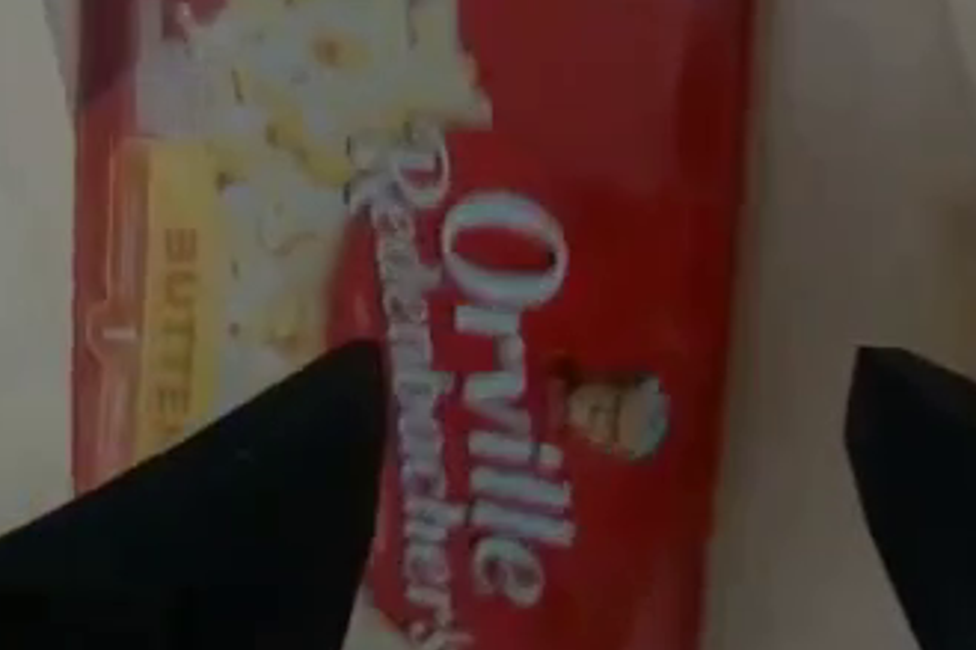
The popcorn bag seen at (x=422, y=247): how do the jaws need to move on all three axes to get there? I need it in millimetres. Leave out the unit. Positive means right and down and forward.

-27, -9, 22

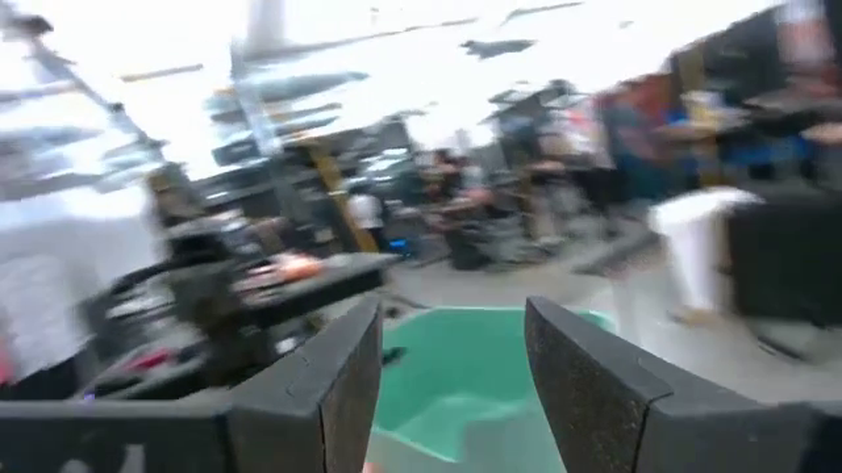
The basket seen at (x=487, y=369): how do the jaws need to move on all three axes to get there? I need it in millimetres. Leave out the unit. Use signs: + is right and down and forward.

73, 273, 329

